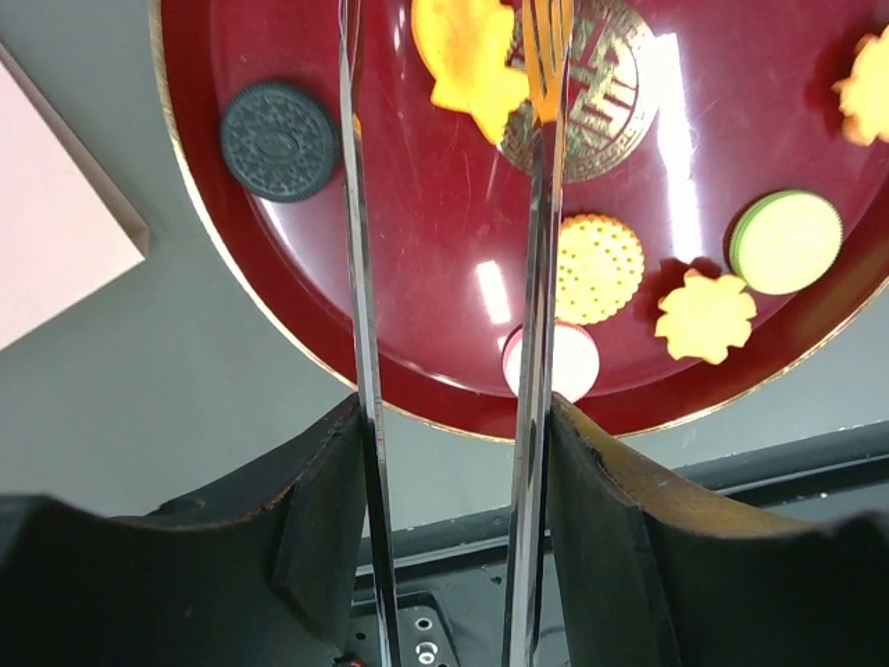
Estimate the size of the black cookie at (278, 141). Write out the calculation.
Physical span: about 4.5 cm
Edge pixels: (239, 181), (319, 101)
Span in pixels = sqrt((319 - 239)^2 + (181 - 101)^2) = 113 px
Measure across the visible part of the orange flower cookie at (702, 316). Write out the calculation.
Physical span: about 3.9 cm
Edge pixels: (664, 311), (750, 323)
Span in pixels = sqrt((750 - 664)^2 + (323 - 311)^2) = 87 px
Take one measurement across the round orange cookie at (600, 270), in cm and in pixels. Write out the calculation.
Physical span: about 4.6 cm
Edge pixels: (598, 321), (603, 215)
Span in pixels = sqrt((603 - 598)^2 + (321 - 215)^2) = 106 px
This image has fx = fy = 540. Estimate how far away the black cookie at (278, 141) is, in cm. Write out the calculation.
Depth = focal length * physical span / span in pixels = 540 * 4.5 / 113 = 21.5 cm
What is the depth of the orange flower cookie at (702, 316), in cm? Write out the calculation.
Depth = focal length * physical span / span in pixels = 540 * 3.9 / 87 = 24.2 cm
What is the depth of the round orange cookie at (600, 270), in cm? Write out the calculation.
Depth = focal length * physical span / span in pixels = 540 * 4.6 / 106 = 23.4 cm
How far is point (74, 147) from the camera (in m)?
0.22
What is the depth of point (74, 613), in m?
0.04
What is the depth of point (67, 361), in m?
0.27
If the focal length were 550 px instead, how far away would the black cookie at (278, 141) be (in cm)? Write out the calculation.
Depth = focal length * physical span / span in pixels = 550 * 4.5 / 113 = 21.9 cm
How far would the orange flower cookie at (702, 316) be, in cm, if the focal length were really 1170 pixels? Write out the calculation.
Depth = focal length * physical span / span in pixels = 1170 * 3.9 / 87 = 52.4 cm
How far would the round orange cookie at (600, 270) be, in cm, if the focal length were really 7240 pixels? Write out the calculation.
Depth = focal length * physical span / span in pixels = 7240 * 4.6 / 106 = 314.2 cm
